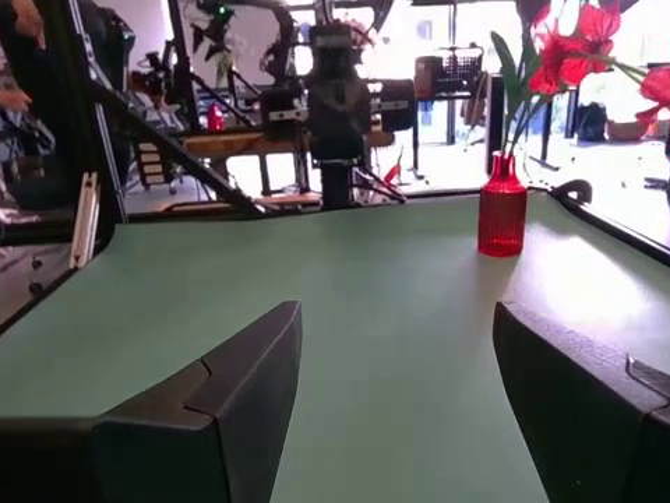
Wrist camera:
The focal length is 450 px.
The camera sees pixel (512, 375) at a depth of 9 cm.
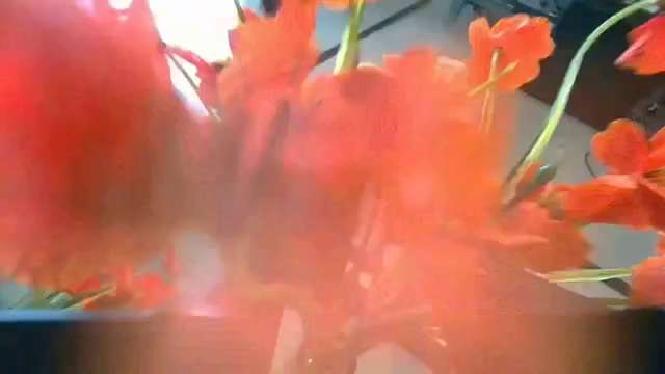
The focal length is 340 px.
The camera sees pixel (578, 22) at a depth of 208 cm.
